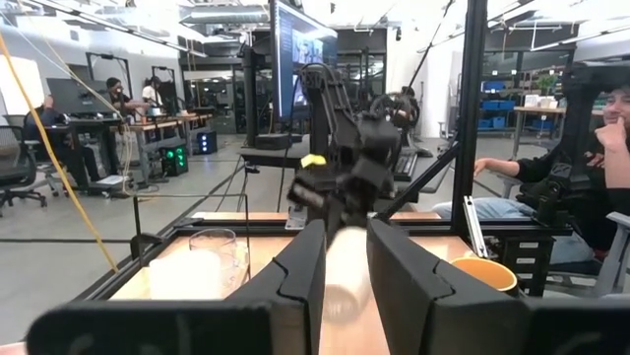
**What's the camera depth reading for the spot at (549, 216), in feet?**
2.6

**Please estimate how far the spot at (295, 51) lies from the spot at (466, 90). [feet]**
2.4

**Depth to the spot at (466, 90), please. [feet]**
2.4

